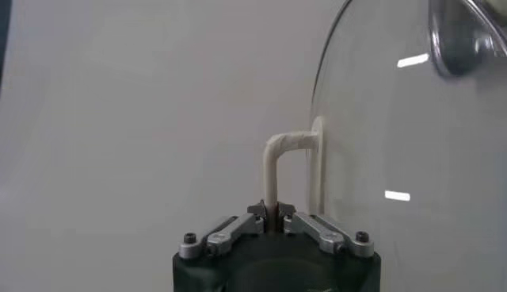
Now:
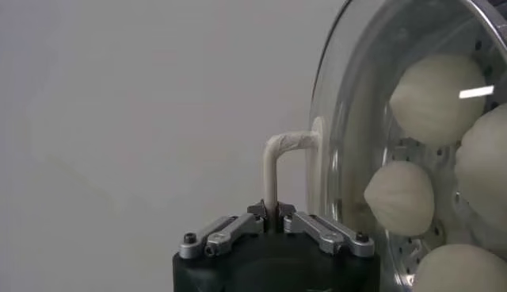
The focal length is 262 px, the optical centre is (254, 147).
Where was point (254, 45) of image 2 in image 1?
out of view
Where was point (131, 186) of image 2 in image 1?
[248, 66]
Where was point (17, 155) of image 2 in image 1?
[170, 40]
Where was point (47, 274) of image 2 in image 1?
[181, 128]
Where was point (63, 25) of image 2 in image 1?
out of view
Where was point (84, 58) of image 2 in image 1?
out of view
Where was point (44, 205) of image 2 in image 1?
[184, 77]
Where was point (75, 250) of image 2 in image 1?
[202, 112]
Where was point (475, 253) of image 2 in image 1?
out of view
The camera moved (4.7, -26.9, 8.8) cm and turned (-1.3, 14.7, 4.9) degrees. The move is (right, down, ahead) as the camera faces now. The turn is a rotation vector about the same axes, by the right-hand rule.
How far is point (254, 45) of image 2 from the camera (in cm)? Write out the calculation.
Same point in image 1: out of view, so can't triangulate
Estimated depth: about 51.5 cm
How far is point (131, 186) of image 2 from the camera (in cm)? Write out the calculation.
Same point in image 1: (248, 66)
Lens distortion: small
With the camera's turn undone = (248, 66) rotated by (1.3, -14.7, -4.9) degrees = (171, 60)
Parallax in y = 60 - 186 = -126 px
Pixels from centre = 60 - 147 = -87 px
Depth = (focal length * move down - pixels from centre * move ahead) / parallax = (262 * (-26.9) - (-87) * 8.8) / (-126) = (-7047.8 - (-765.6)) / (-126) = -6282.2 / (-126) = 49.9 cm
